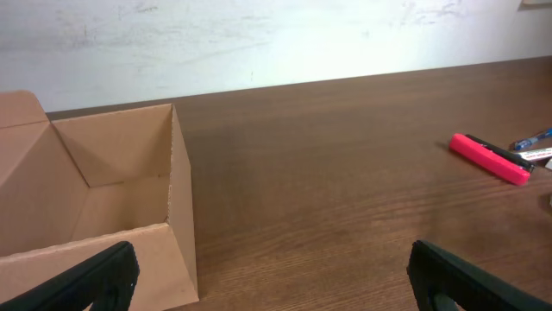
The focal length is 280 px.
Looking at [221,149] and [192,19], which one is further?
[192,19]

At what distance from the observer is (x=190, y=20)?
0.52m

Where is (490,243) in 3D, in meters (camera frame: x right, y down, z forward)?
(0.225, 0.091, 0.291)

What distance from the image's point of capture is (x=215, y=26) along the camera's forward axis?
1.750 ft

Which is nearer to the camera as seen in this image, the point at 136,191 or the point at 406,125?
the point at 136,191

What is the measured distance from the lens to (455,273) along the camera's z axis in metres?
0.07

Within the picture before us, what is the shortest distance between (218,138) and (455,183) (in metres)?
0.35

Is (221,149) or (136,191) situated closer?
(136,191)

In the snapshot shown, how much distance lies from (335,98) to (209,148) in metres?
0.29

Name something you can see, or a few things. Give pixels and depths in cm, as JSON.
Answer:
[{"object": "pale wall", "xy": [258, 34], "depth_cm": 56.3}]

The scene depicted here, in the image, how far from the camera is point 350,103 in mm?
560

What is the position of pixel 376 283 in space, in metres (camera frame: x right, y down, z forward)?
(0.092, 0.117, 0.256)

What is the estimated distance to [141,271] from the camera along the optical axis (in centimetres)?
20.0

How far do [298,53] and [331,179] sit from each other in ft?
1.13

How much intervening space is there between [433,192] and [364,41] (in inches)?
16.33

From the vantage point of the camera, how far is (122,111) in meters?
0.32

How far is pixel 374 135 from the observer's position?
0.47m

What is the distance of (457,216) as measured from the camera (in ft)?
1.05
